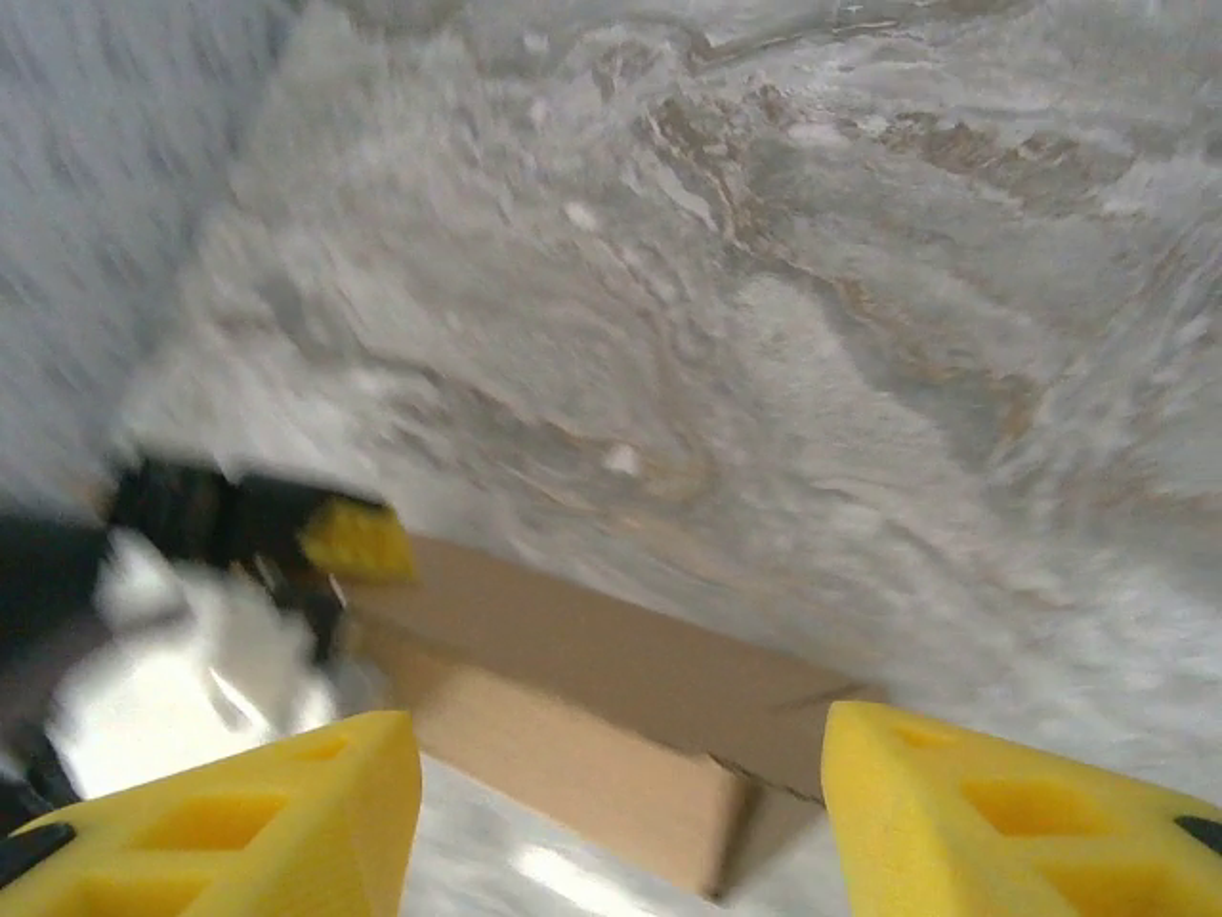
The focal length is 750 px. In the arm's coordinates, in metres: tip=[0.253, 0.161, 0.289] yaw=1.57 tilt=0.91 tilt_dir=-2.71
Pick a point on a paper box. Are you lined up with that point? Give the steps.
Paper box: pixel (573, 698)
Where the gripper would land if lowered straight down: (927, 735)
Offset right in the image ≈ -0.074 m
Offset up in the image ≈ 0.012 m
Image right, in the arm's axes = (cos(yaw), sin(yaw)) = (cos(1.57), sin(1.57)) = (0.001, 1.000)
Image up, in the arm's axes = (-sin(yaw), cos(yaw)) = (-1.000, 0.001)
Move = offset right · image right + offset up · image up = -0.074 · (0.001, 1.000) + 0.012 · (-1.000, 0.001) = (-0.012, -0.074) m
Target = tip + move = (0.253, 0.161) + (-0.012, -0.074) = (0.241, 0.087) m
Distance to move = √((-0.012)² + (-0.074)²) = 0.075 m
Lined up (within 0.02 m)? 0.075 ≥ 0.02, so no
